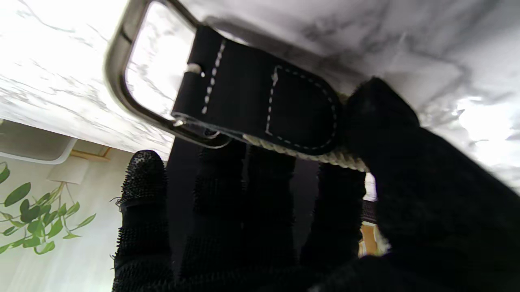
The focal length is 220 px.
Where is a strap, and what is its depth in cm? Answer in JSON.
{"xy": [253, 96], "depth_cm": 7.6}
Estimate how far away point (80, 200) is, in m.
0.506
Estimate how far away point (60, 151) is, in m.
0.522
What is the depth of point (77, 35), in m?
0.100
